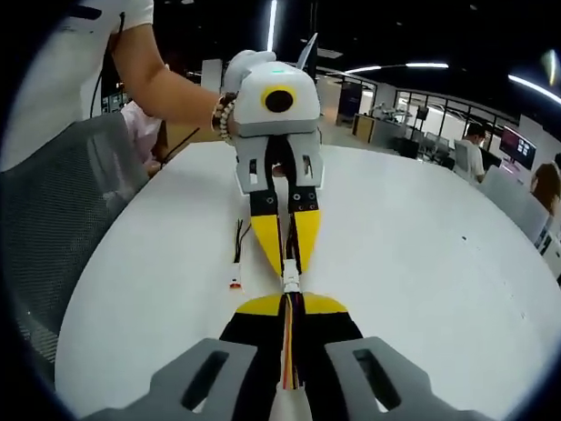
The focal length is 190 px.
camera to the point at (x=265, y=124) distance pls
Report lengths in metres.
0.157 metres
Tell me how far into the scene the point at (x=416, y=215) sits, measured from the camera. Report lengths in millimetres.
280 millimetres
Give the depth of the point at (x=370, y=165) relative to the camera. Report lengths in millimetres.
485 millimetres
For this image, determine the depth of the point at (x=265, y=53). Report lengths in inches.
5.5 inches
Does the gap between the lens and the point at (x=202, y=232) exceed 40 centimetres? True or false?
False
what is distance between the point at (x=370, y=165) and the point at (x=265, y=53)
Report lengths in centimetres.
43.7 centimetres
